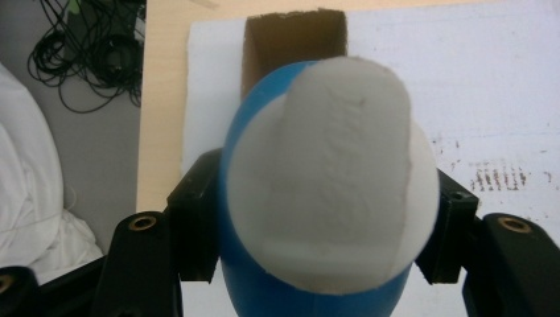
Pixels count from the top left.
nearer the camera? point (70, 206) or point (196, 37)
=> point (196, 37)
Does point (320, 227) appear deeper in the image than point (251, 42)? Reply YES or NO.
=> NO
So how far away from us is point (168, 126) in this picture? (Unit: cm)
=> 46.9 centimetres
